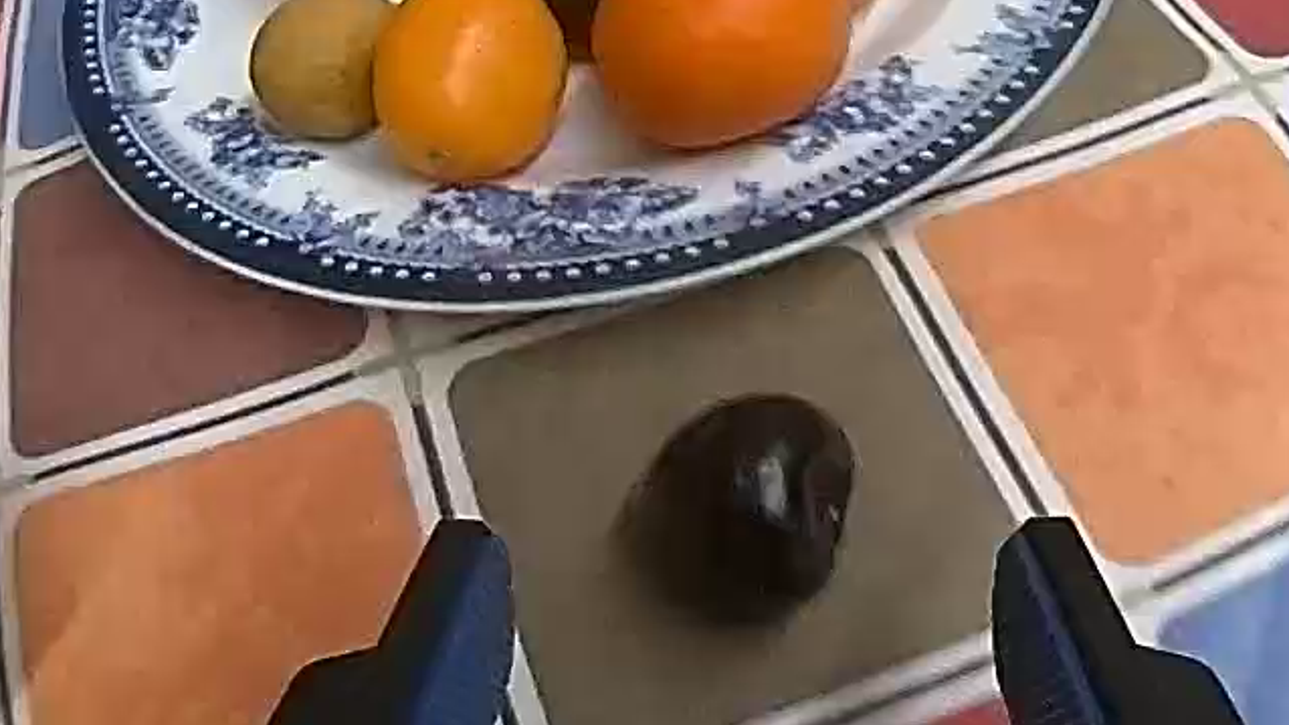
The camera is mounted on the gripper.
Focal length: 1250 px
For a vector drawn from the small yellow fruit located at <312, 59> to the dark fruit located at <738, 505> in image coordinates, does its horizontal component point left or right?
right

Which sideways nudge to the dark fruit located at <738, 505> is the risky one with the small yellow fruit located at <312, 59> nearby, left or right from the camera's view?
left

